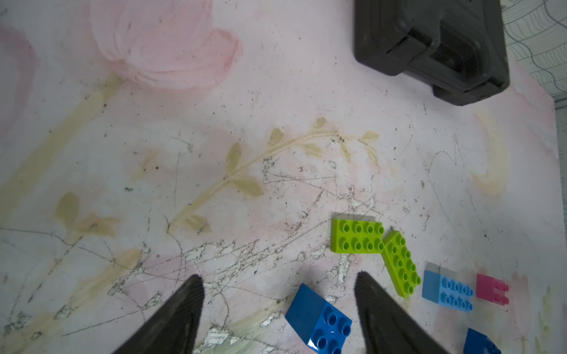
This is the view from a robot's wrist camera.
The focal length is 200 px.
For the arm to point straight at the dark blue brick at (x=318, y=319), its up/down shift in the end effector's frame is 0.075 meters down.
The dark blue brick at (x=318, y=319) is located 0.085 meters from the end effector's fingertips.
